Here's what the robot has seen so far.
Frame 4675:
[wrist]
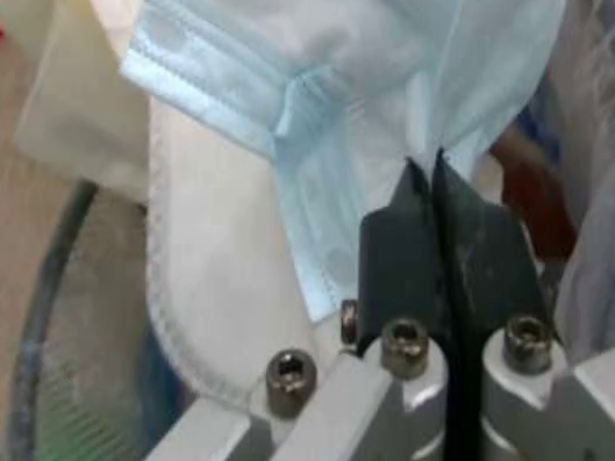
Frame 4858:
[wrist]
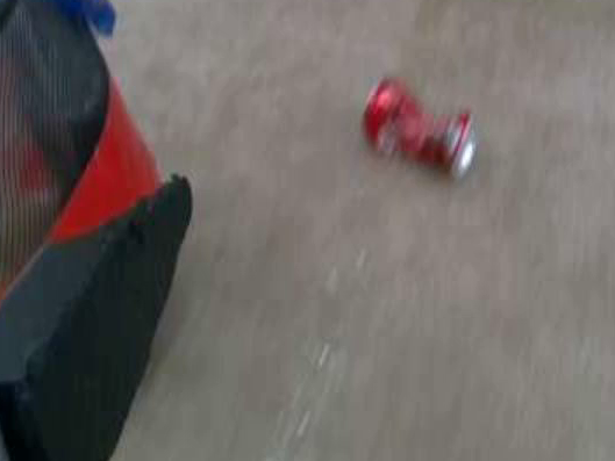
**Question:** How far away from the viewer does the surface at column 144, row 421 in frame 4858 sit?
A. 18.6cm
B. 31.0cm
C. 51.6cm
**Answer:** C

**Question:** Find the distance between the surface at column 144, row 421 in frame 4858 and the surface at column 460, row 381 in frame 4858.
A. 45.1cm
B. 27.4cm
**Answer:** B

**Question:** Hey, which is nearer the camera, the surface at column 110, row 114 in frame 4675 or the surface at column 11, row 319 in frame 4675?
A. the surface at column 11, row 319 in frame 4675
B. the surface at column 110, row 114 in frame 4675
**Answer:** B

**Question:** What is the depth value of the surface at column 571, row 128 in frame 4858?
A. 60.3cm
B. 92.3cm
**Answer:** A

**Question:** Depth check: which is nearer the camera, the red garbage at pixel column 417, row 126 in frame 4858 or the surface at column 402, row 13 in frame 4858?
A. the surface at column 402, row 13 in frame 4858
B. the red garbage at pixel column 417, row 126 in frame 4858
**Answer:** B

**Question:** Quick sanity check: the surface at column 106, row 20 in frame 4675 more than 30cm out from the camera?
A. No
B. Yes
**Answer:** A

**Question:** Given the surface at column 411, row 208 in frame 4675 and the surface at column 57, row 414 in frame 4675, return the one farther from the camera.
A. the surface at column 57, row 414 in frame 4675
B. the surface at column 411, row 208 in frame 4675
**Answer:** A

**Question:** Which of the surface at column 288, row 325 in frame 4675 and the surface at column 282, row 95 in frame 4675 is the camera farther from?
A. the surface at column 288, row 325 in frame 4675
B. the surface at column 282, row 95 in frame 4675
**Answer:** A

